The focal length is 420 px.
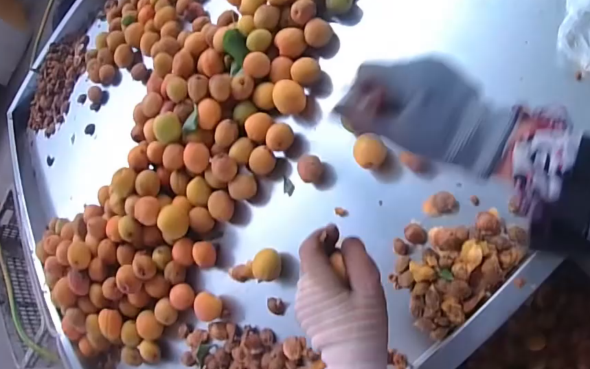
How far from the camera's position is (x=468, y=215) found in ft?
1.393

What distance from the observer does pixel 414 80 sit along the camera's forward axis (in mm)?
264

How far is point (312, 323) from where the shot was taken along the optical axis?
13.56 inches

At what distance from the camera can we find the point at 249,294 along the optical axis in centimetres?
54.2
